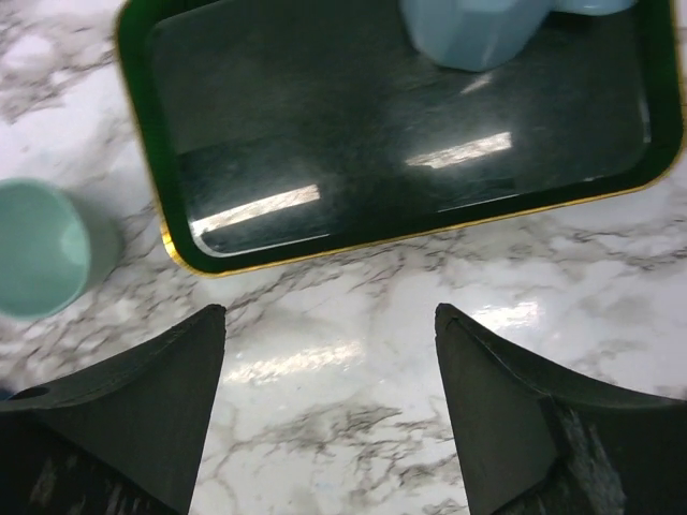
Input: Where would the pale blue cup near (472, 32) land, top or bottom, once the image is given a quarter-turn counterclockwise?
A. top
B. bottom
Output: A
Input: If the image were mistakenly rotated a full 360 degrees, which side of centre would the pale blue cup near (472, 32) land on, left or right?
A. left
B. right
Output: B
